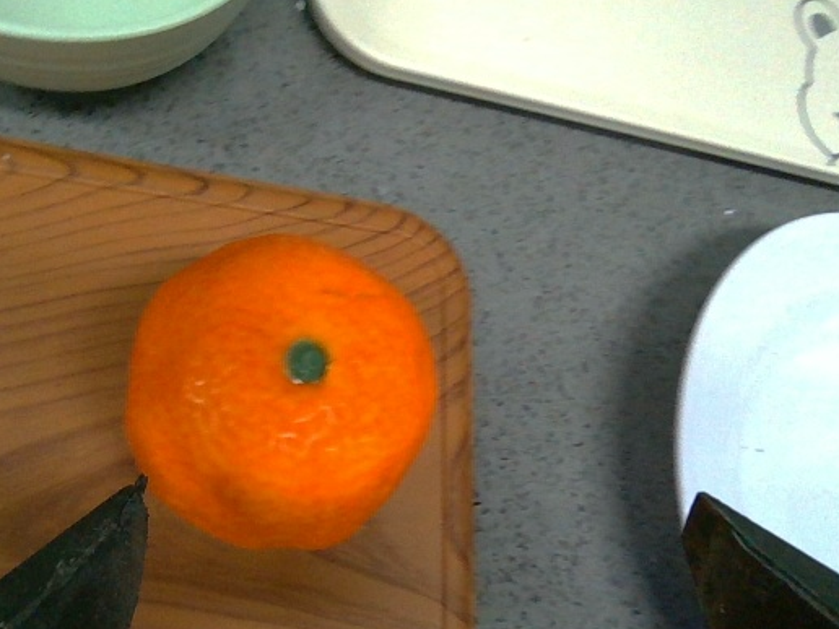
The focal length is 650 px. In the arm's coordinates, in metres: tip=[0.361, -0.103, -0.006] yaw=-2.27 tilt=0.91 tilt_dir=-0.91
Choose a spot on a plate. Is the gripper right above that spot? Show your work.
Plate: at (776, 407)
Spot straight below the gripper: (335, 549)
Error right in the image: about 0.199 m
Error up in the image: about 0.073 m
Image right, in the arm's axes = (cos(yaw), sin(yaw)) = (cos(-2.27), sin(-2.27)) = (-0.644, -0.765)
Image up, in the arm's axes = (-sin(yaw), cos(yaw)) = (0.765, -0.644)
Move = error right * image right + error up * image up = 0.199 * (-0.644, -0.765) + 0.073 * (0.765, -0.644) = (-0.072, -0.199) m
Target = tip + move = (0.361, -0.103) + (-0.072, -0.199) = (0.289, -0.302) m
Distance to move = sqrt((-0.072)^2 + (-0.199)^2) = 0.212 m
Lined up (within 0.02 m)? 0.212 >= 0.02, so no
